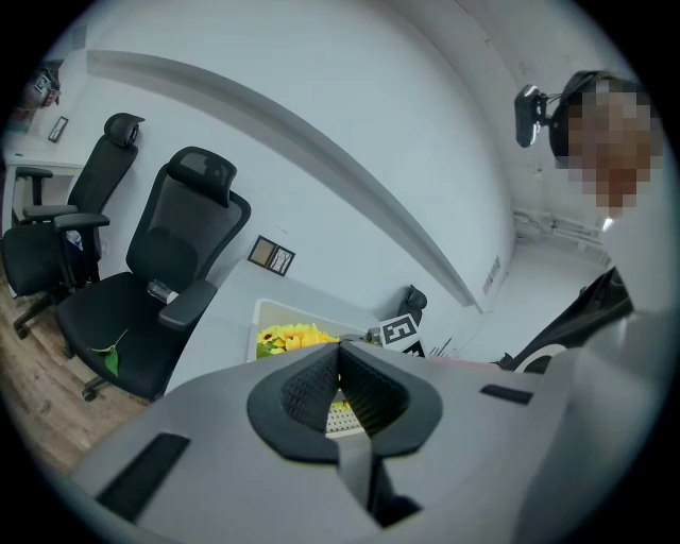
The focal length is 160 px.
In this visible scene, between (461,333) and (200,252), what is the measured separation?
136.36 inches

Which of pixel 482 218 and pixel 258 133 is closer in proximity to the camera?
pixel 258 133

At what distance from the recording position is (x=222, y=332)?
0.315 m

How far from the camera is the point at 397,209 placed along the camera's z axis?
957mm

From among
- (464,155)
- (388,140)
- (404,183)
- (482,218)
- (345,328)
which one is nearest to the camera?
(345,328)

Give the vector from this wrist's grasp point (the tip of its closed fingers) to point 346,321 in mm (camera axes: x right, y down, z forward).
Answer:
(32, 227, 704)

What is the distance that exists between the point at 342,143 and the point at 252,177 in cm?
47.5

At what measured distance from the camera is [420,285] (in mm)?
1388

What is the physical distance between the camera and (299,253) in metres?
0.900

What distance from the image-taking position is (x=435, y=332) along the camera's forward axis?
1.819 metres

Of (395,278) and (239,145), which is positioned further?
(395,278)

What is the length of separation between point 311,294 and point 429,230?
0.903 metres

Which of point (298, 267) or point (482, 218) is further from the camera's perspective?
point (482, 218)

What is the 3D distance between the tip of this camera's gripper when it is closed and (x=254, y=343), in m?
0.146

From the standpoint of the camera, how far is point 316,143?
71.2 centimetres

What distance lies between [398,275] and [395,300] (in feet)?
0.757

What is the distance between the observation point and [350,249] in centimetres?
100.9

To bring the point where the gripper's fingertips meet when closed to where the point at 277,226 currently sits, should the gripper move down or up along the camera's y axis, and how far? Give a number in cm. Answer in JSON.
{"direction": "up", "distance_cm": 27.5}

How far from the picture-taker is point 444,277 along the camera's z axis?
1.510 meters

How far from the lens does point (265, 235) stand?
0.801 meters

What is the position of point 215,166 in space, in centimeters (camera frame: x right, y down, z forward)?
(-49.5, -40.7, 47.8)

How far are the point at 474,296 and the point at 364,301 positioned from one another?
1646 millimetres

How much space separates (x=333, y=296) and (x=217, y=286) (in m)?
0.711

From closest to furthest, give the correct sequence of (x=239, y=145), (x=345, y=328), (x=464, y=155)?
(x=345, y=328) < (x=239, y=145) < (x=464, y=155)

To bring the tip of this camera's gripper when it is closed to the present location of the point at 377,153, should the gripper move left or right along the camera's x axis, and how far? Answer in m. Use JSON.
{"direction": "right", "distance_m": 0.194}

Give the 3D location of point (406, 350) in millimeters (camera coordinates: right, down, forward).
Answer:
(96, 118, 205)

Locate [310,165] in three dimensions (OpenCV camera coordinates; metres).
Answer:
(-0.153, -0.554, 0.766)
